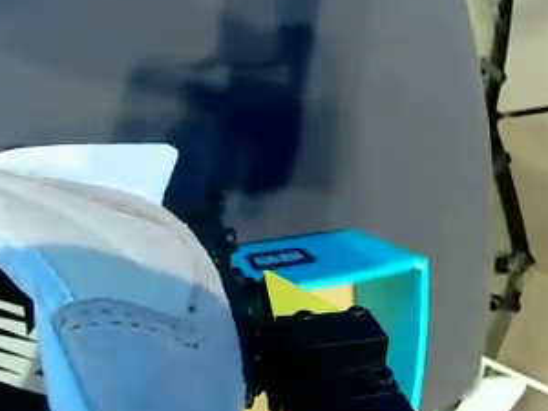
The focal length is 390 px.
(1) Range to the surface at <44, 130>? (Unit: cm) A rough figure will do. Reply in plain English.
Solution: In camera coordinates, the surface at <44, 130> has a depth of 35 centimeters.
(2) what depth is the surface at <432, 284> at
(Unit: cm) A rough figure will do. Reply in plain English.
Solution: The surface at <432, 284> appears at a camera distance of 49 centimeters.
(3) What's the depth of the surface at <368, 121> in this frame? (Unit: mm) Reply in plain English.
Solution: Relative to the camera, the surface at <368, 121> sits at a depth of 434 millimeters.
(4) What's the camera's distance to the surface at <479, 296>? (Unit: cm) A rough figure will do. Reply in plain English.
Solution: From the lens, the surface at <479, 296> is about 52 centimeters away.
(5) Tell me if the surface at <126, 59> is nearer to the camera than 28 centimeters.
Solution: No
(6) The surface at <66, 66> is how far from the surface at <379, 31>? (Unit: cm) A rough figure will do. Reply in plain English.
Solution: A straight line from the surface at <379, 31> to the surface at <66, 66> would be 37 centimeters long.
